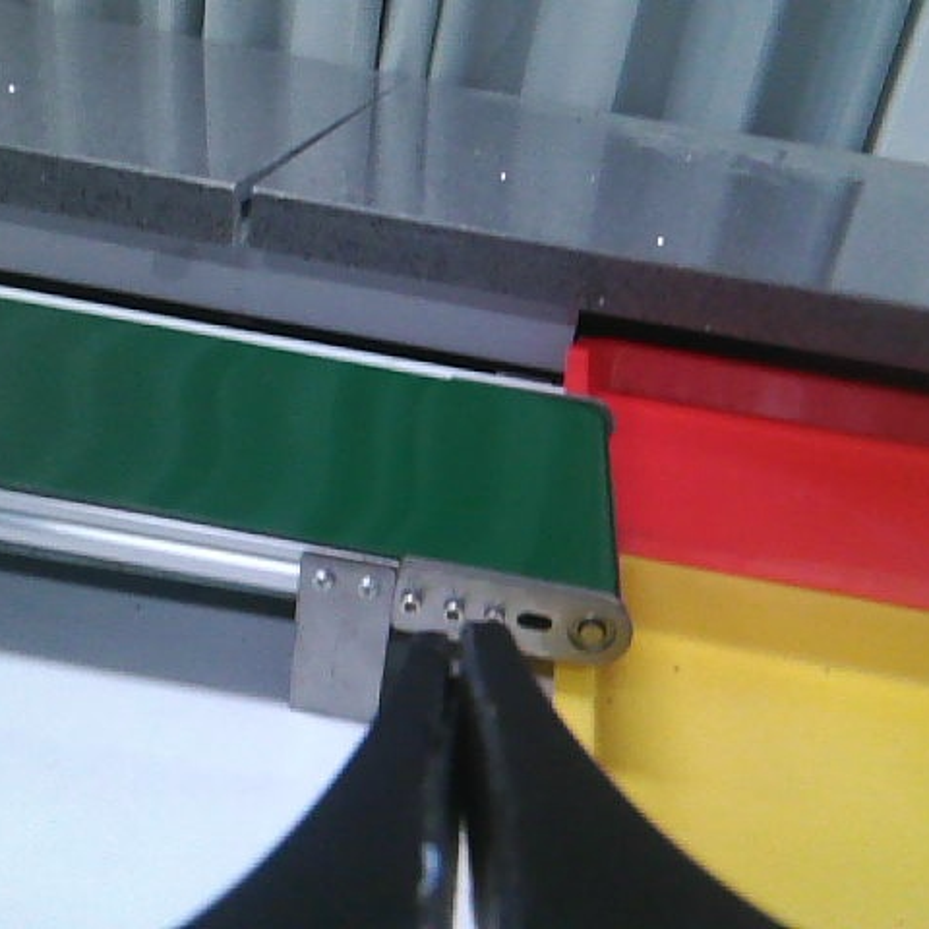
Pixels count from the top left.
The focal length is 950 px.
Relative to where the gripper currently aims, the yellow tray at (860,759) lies 15.1 cm to the right and 17.1 cm down.
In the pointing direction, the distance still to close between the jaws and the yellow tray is 20.4 cm.
